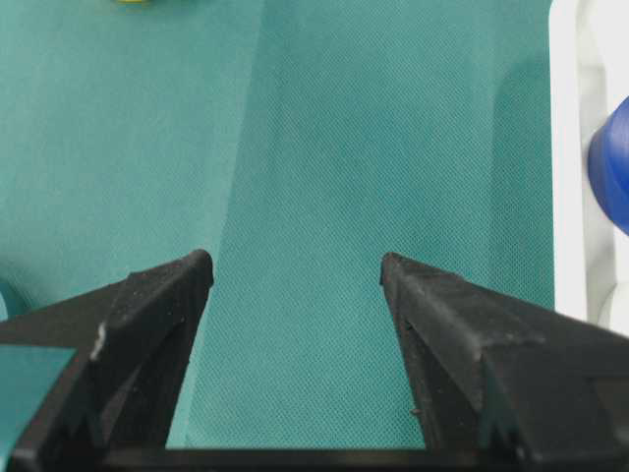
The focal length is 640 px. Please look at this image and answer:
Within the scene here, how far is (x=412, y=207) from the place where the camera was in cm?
27.6

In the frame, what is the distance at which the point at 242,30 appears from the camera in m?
0.301

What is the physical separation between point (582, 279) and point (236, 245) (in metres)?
0.135

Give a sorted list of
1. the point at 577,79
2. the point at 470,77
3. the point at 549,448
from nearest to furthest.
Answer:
the point at 549,448 → the point at 577,79 → the point at 470,77

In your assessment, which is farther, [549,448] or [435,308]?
[435,308]

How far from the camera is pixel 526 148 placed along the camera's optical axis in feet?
0.933

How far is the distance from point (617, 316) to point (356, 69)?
6.07 inches

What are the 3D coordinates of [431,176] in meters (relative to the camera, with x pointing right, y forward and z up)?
(0.053, 0.280, 0.030)

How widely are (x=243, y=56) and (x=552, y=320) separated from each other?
231mm

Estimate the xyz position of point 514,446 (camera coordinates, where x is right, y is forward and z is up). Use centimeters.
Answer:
(2.7, 8.5, -2.7)

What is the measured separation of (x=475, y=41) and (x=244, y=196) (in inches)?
5.19

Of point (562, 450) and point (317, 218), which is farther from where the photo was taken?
point (317, 218)

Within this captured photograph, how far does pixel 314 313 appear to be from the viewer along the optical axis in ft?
0.859

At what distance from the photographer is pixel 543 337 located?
0.303 ft

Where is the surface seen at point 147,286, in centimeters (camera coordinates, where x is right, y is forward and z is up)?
(-3.0, 11.9, -0.8)

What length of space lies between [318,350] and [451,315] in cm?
15.5

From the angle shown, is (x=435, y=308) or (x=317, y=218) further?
(x=317, y=218)

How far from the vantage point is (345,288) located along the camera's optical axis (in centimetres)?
26.5

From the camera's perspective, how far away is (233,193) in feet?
0.907

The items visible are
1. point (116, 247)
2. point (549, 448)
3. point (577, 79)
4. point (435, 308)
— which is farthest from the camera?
point (116, 247)

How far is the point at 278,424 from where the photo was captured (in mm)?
248

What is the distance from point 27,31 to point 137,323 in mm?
248

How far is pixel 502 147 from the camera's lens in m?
0.285
